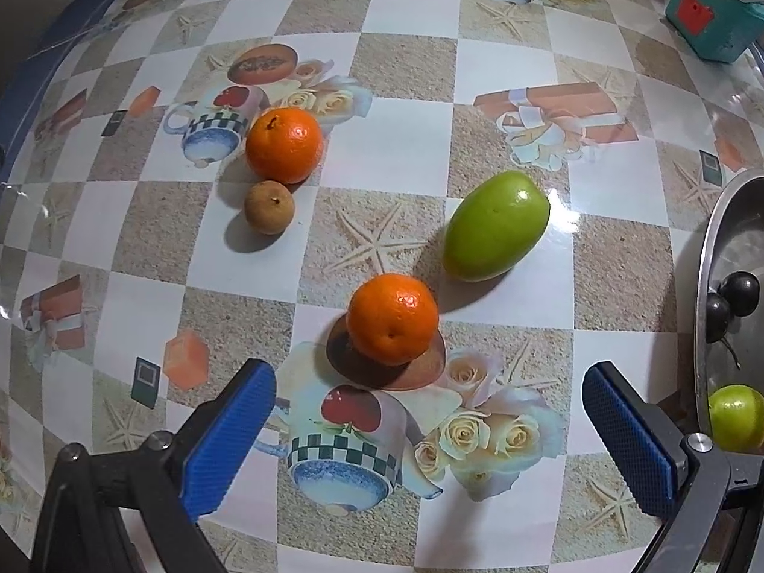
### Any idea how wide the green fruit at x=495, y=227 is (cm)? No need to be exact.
Somewhere near 3 cm.

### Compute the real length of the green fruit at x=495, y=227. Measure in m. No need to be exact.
Approximately 0.05 m.

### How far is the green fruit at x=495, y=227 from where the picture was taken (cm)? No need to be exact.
Looks like 15 cm.

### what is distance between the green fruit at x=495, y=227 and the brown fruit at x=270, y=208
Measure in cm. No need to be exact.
Around 10 cm.

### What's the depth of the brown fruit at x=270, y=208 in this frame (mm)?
Close to 159 mm.

